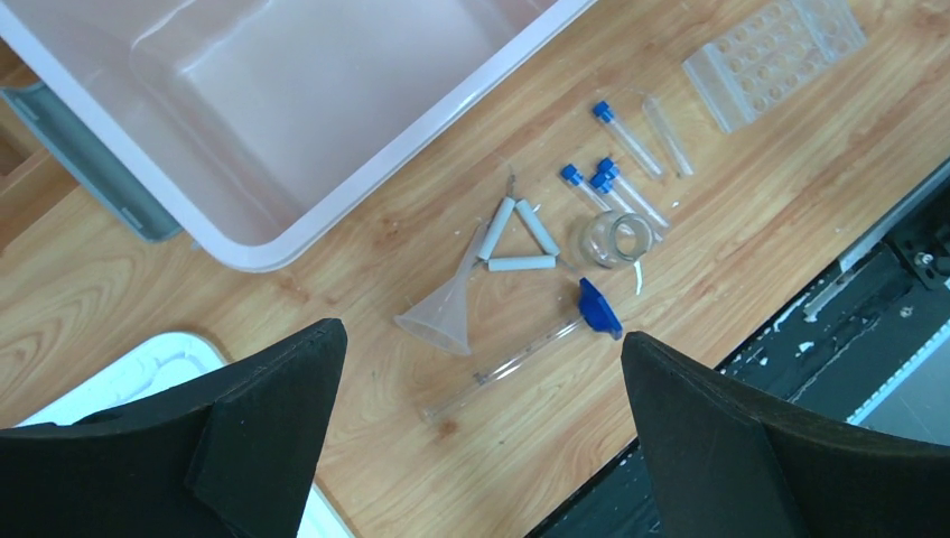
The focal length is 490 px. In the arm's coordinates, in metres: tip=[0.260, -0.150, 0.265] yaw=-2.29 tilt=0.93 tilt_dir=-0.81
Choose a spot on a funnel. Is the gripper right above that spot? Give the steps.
Funnel: at (434, 319)
Spot straight below the gripper: (448, 312)
Gap right in the picture ≈ -0.011 m
Gap up in the picture ≈ -0.006 m
Picture right, in the arm's axes = (cos(yaw), sin(yaw)) = (cos(-2.29), sin(-2.29)) = (-0.659, -0.752)
Picture up, in the arm's axes = (-sin(yaw), cos(yaw)) = (0.752, -0.659)
Move = gap right × picture right + gap up × picture up = -0.011 × (-0.659, -0.752) + (-0.006) × (0.752, -0.659) = (0.003, 0.012) m
Goal = tip + move = (0.260, -0.150) + (0.003, 0.012) = (0.263, -0.138) m
Distance to move = √(0.003² + 0.012²) = 0.012 m
Lined up (within 0.02 m)? 0.012 < 0.02, so yes
